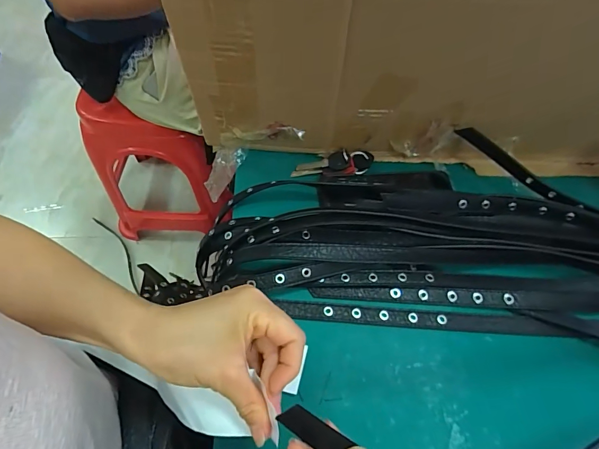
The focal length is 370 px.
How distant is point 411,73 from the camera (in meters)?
0.37

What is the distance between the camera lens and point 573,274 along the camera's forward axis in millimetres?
409

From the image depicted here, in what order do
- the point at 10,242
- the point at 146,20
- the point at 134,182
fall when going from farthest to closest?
the point at 134,182 > the point at 146,20 > the point at 10,242

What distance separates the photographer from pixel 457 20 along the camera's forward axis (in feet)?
1.06

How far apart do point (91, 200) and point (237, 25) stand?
1.09m

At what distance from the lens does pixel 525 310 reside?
1.258 feet

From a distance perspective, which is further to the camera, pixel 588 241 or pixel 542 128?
pixel 542 128

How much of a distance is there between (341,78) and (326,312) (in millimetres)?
245

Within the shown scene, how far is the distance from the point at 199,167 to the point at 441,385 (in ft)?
2.41

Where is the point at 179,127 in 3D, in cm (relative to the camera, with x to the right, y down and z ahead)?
(-26.1, -21.1, 79.4)

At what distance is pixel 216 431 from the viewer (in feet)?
0.90

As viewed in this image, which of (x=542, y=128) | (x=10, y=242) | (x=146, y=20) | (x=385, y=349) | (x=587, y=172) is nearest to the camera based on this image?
(x=10, y=242)

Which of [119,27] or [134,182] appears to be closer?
[119,27]

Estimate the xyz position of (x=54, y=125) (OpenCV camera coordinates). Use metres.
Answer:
(-0.941, -0.383, 1.406)

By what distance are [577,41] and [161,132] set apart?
0.77 meters

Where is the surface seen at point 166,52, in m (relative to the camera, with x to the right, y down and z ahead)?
(-0.244, -0.317, 0.672)

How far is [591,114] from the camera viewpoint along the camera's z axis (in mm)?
418

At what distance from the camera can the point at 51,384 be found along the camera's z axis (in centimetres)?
21.6

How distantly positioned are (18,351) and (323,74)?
1.116 ft

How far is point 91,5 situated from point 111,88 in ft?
0.82

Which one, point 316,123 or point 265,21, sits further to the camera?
point 316,123

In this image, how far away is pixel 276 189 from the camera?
1.524ft

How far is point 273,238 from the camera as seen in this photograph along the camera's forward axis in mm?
394
